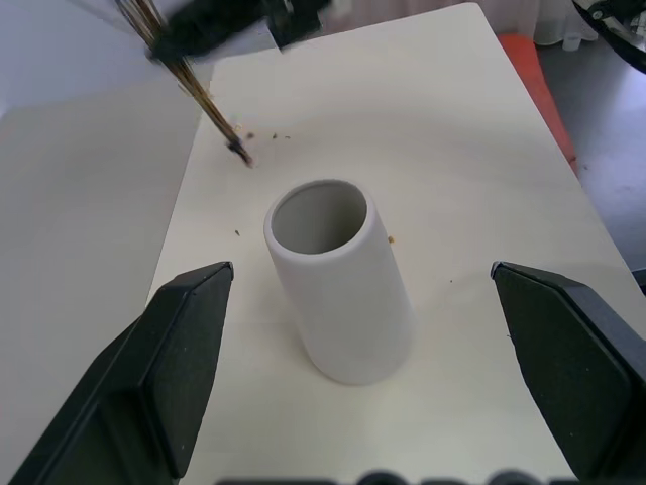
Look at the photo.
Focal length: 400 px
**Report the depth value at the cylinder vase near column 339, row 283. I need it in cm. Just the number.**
19.3

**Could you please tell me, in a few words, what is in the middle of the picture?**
A white cylindrical container

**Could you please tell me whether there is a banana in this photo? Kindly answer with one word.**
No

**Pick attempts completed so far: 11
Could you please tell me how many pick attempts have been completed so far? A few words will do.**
11 pick attempts

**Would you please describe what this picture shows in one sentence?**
A white, open-topped cylindrical container stands on a pale tabletop with a few crumbs scattered around it, between two dark gripper fingers, while a bundle of thin sticks is held above by another dark gripper.

